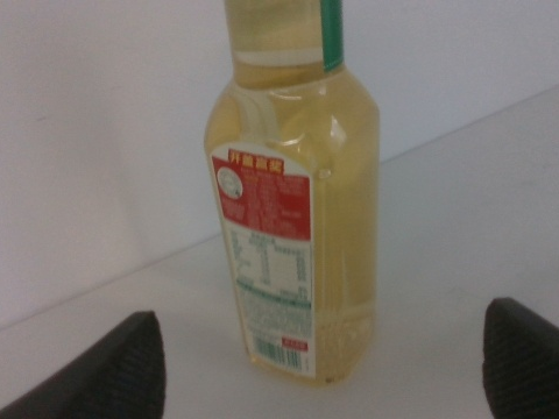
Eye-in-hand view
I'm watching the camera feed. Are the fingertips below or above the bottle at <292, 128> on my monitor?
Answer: Below.
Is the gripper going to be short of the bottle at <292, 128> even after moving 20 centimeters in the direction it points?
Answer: Nope.
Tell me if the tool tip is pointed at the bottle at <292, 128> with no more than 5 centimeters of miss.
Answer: Yep.
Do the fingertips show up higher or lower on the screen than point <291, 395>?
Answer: Higher.
